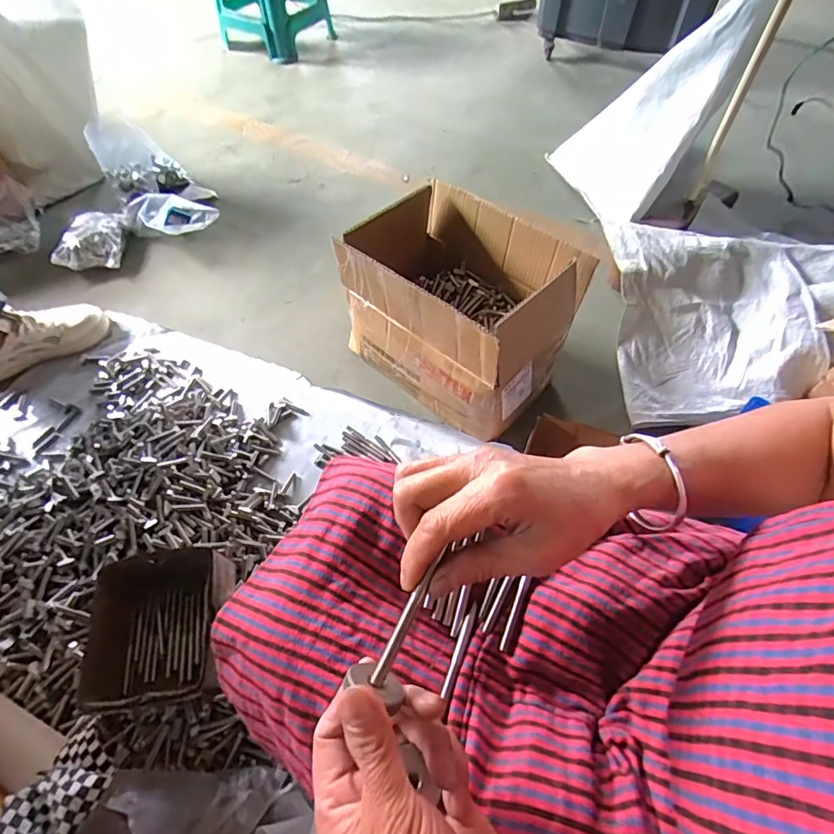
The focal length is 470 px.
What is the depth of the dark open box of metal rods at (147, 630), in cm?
54.1
